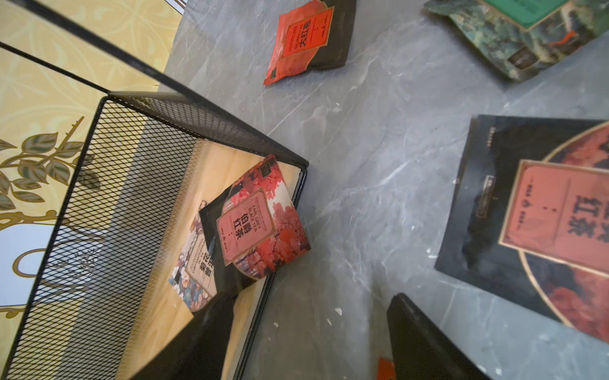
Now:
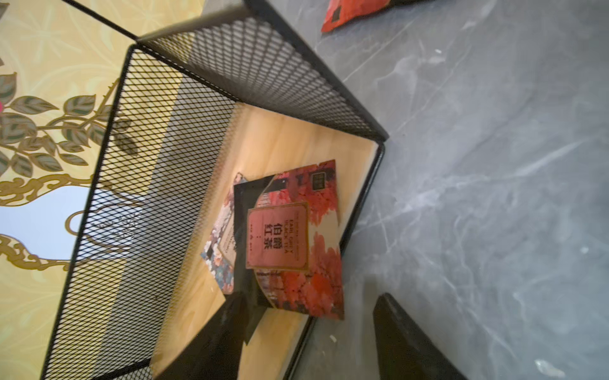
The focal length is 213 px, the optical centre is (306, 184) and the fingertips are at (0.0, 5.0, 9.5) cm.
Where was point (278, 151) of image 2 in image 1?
[232, 174]
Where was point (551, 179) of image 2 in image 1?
[396, 185]
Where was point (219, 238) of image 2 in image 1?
[187, 261]
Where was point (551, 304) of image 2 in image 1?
[399, 264]
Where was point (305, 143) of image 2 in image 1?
[253, 162]
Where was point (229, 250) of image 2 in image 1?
[196, 269]
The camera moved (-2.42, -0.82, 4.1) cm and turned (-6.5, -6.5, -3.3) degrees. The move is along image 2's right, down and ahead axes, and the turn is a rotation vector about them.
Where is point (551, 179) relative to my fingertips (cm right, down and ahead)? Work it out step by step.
In image 1: (396, 185)
Lens distortion: small
Without the rotation = (396, 185) rotated by (6.5, 6.5, 3.3) degrees = (427, 166)
Parallax in x = 427 - 551 = -124 px
Pixels from centre = 427 - 306 = 121 px
Depth = (focal length * move right - pixels from centre * move ahead) / parallax = (213 * (-2.42) - 121 * 4.1) / (-124) = (-515.46 - 496.1) / (-124) = -1011.56 / (-124) = 8.2 cm
Right of the camera = (x - centre x) * depth / focal length = (551 - 306) * 8.2 / 213 = 9.4 cm
Down from the camera = (y - centre y) * depth / focal length = (179 - 184) * 8.2 / 213 = -0.2 cm
From the fingertips = (right, down, depth) - fingertips = (9.4, -0.2, 8.2) - (0.0, 5.0, 9.5) = (9.4, -5.2, -1.3) cm
Is that point where the fingertips would close? no
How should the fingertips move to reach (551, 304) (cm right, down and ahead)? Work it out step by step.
In image 1: (399, 264)
Lens distortion: small
Without the rotation = (399, 264) rotated by (6.5, 6.5, 3.3) degrees = (421, 247)
Parallax in x = 421 - 551 = -130 px
Pixels from centre = 421 - 306 = 115 px
Depth = (focal length * move right - pixels from centre * move ahead) / parallax = (213 * (-2.42) - 115 * 4.1) / (-130) = (-515.46 - 471.5) / (-130) = -986.96 / (-130) = 7.6 cm
Right of the camera ~ 8.8 cm
Down from the camera ~ 4.0 cm
From the fingertips = (right, down, depth) - fingertips = (8.8, 4.0, 7.6) - (0.0, 5.0, 9.5) = (8.8, -1.0, -1.9) cm
Is that point where the fingertips would close? no
